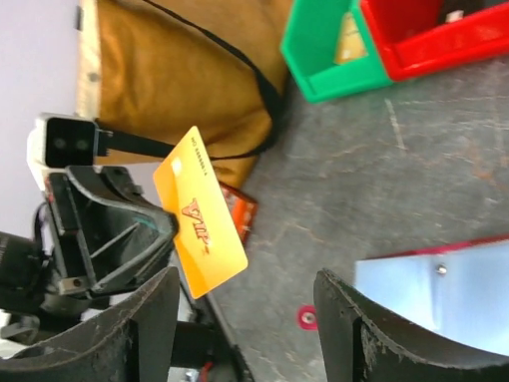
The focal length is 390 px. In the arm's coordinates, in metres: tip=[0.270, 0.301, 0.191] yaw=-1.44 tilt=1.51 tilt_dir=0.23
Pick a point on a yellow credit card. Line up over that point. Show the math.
Yellow credit card: pixel (209, 246)
Spot straight below the gripper: (494, 340)
Error right in the picture ≈ -0.052 m
Error up in the picture ≈ 0.041 m
Picture right, in the arm's axes = (cos(yaw), sin(yaw)) = (cos(-1.44), sin(-1.44)) = (0.130, -0.991)
Picture up, in the arm's axes = (-sin(yaw), cos(yaw)) = (0.991, 0.130)
Move = error right * picture right + error up * picture up = -0.052 * (0.130, -0.991) + 0.041 * (0.991, 0.130) = (0.034, 0.057) m
New position = tip + move = (0.270, 0.301) + (0.034, 0.057) = (0.304, 0.358) m
Length of the move = sqrt(0.034^2 + 0.057^2) = 0.066 m
Already lined up (within 0.02 m)? 0.066 >= 0.02, so no
